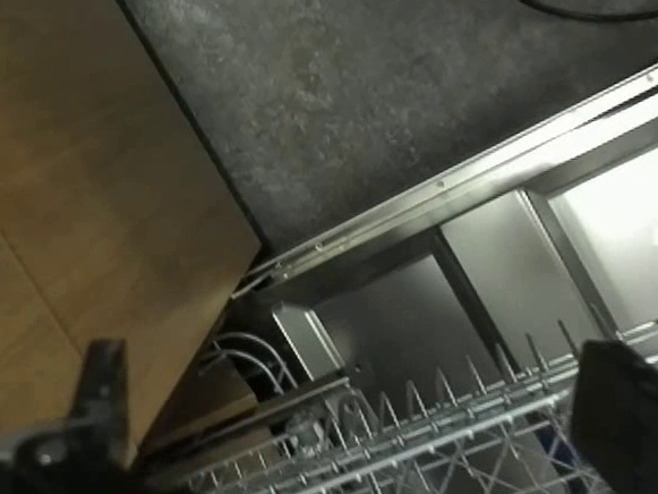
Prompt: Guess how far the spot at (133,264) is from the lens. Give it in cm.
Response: The spot at (133,264) is at a depth of 77.0 cm.

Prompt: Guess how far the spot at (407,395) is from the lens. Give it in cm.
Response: The spot at (407,395) is at a depth of 110.1 cm.

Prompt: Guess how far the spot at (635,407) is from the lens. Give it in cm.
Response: The spot at (635,407) is at a depth of 14.8 cm.

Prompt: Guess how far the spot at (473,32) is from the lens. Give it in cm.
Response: The spot at (473,32) is at a depth of 119.0 cm.

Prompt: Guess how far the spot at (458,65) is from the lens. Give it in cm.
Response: The spot at (458,65) is at a depth of 120.2 cm.

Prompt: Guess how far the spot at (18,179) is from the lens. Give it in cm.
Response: The spot at (18,179) is at a depth of 64.5 cm.

